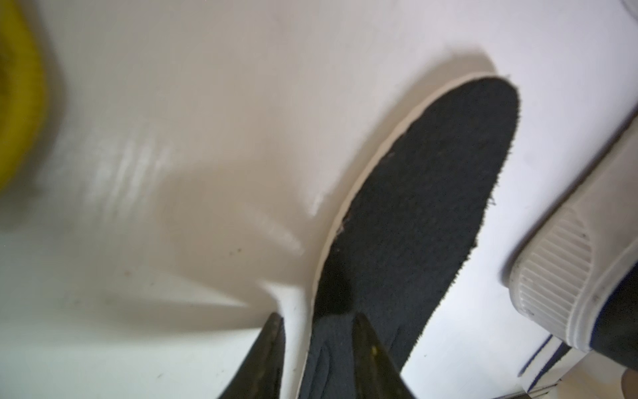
Of the pair pixel column 504, row 287 and pixel column 439, row 177, the one farther out is pixel column 504, row 287.
Looking through the camera, pixel column 494, row 203 is about 4.5 in away.
By my estimate, pixel column 311, row 370 is 4.5 in from the camera.
